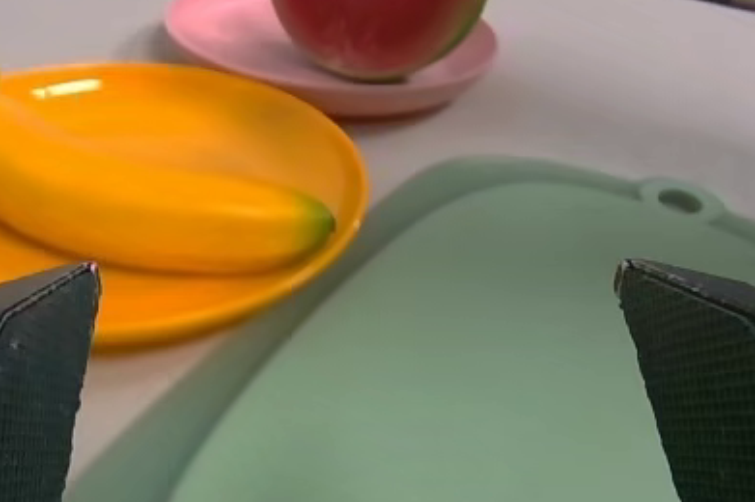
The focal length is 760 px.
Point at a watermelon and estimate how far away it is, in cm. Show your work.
Pixel: (371, 24)
Edges: (272, 3), (459, 40)
Apparent size = √((459 - 272)² + (40 - 3)²) = 191 px
Real size ≈ 10.4 cm
Depth = focal length × real size / apparent size = 760 × 10.4 / 191 = 41.4 cm
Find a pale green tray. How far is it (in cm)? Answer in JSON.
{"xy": [418, 406], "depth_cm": 21.9}
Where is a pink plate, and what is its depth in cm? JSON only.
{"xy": [224, 24], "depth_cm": 46.3}
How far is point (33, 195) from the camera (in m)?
0.260
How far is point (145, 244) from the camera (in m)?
0.255
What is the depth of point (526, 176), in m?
0.342
